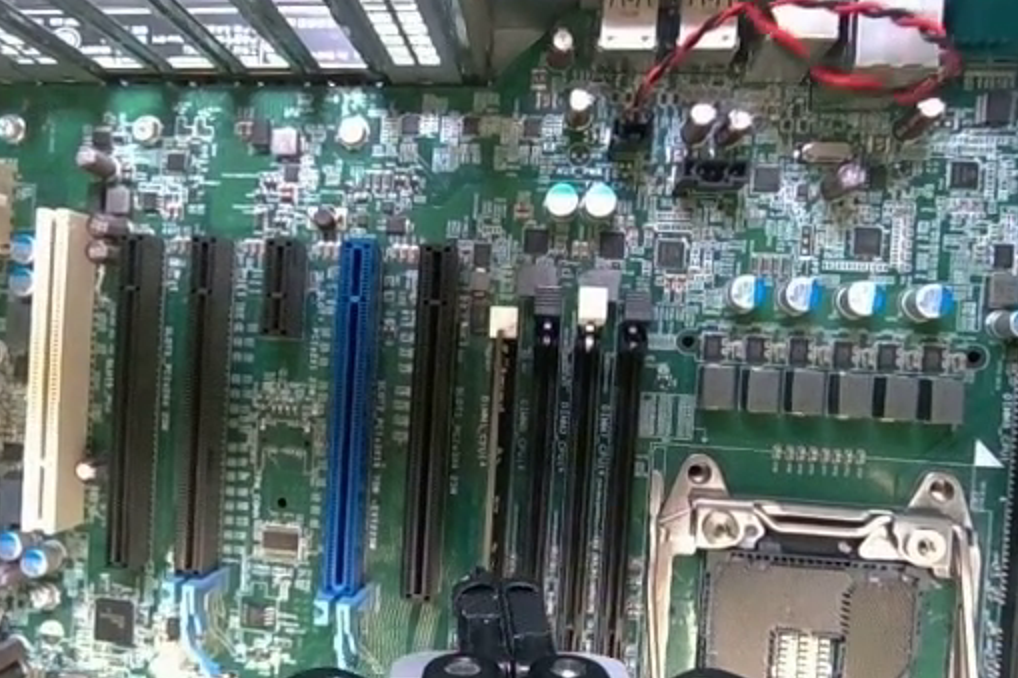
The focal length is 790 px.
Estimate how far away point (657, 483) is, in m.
0.197
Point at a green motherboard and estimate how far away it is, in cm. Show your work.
Pixel: (761, 491)
Edge pixels: (89, 428), (1015, 398)
Span in pixels = sqrt((1015 - 89)^2 + (428 - 398)^2) = 926 px
Actual span: about 23.8 cm
Distance = focal length * actual span / span in pixels = 790 * 23.8 / 926 = 20.3 cm
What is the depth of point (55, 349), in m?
0.207
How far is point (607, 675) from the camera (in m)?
0.111
